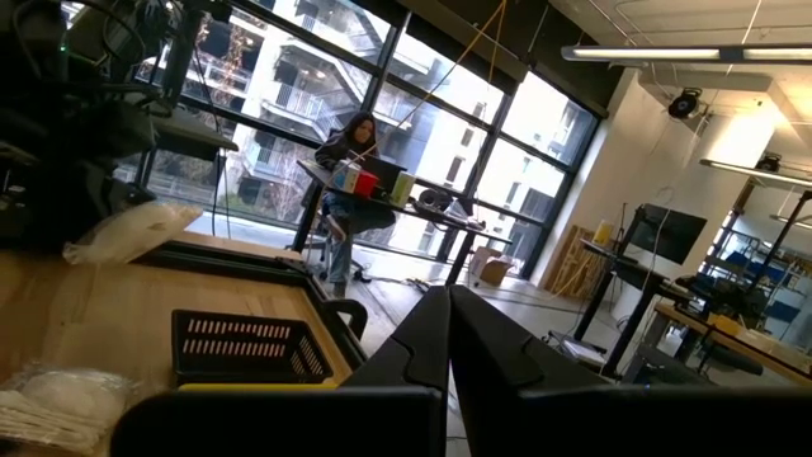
How should I move, left or right, to get my gripper in line with the black bin at x=248, y=343?
=> Left.
How far forward must the end effector still travel before its fingertips draw level with the black bin at x=248, y=343? Round it.
=> 31 cm.
What is the up/down distance the TCP must travel in the tool frame to align with the black bin at x=248, y=343? Round it.
=> Down by 24 cm.
